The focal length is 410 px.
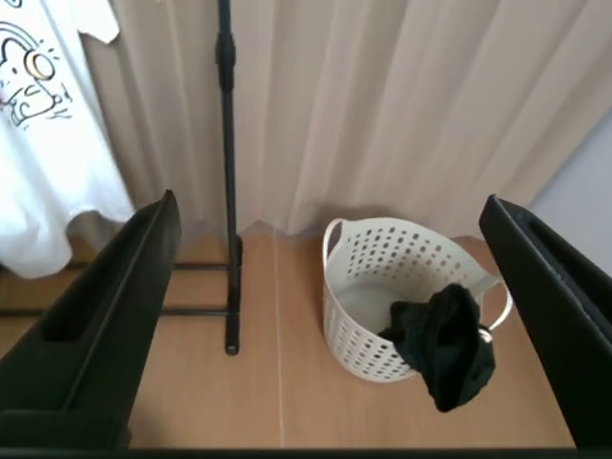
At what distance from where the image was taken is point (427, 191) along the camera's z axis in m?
1.360

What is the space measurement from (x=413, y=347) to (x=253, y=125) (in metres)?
0.676

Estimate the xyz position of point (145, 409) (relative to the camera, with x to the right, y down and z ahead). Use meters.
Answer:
(-0.428, 0.483, 1.083)

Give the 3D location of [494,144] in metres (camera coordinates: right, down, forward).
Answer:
(0.553, -0.249, 1.207)

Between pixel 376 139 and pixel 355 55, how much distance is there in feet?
0.869

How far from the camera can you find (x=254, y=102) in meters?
1.014

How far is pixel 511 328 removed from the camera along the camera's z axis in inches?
55.17

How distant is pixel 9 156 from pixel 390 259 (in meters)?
1.019

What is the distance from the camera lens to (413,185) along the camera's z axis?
52.18 inches

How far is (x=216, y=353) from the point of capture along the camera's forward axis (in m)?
1.205

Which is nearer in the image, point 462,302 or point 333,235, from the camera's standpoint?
point 462,302

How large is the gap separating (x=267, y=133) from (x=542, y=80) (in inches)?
28.19

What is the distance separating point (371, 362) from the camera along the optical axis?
1088 millimetres

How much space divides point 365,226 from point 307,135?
29.3 cm

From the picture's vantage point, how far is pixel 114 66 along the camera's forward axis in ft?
2.892

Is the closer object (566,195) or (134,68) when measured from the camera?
(134,68)

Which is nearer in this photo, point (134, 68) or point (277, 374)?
point (134, 68)

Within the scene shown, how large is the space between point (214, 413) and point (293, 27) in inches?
38.58

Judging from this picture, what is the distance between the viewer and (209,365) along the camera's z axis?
3.875ft

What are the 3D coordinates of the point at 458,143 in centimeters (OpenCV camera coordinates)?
(43.9, -24.8, 118.5)

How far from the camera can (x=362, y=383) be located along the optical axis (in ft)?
3.955
